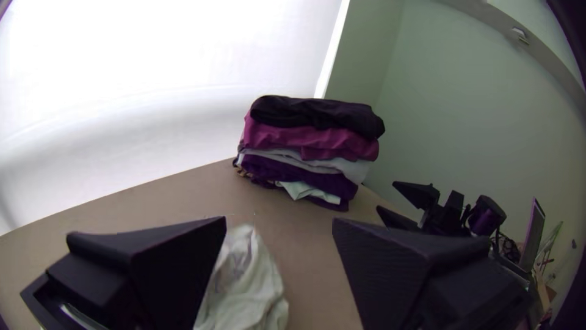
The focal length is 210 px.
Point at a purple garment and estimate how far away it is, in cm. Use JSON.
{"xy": [269, 170], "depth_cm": 49.9}
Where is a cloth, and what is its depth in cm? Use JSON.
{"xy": [281, 111], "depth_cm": 46.1}
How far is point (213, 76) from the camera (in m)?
0.544
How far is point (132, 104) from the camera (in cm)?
40.9
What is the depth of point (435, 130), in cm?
123.4
